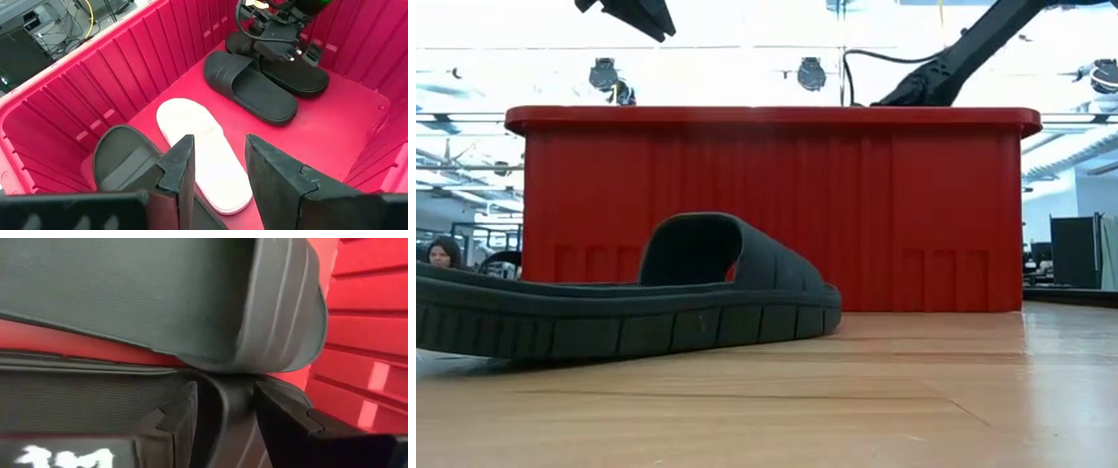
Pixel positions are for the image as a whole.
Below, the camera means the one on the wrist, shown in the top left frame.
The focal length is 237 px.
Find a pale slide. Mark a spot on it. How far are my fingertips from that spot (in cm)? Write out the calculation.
Where the fingertips would meet: at (220, 142), depth ≈ 11.0 cm
Pale slide: at (204, 149), depth ≈ 41.8 cm
Ahead = object depth - fingertip depth = 41.8 - 11.0 = 30.8 cm
Right of the fingertips ≈ 0.0 cm
Down from the fingertips ≈ 6.7 cm
Total distance = sqrt(ahead^2 + right^2 + down^2) = sqrt(30.8^2 + 0.0^2 + 6.7^2) = 31.5 cm
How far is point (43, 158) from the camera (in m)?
0.34
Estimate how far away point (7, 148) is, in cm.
28.7
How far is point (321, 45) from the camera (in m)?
0.49
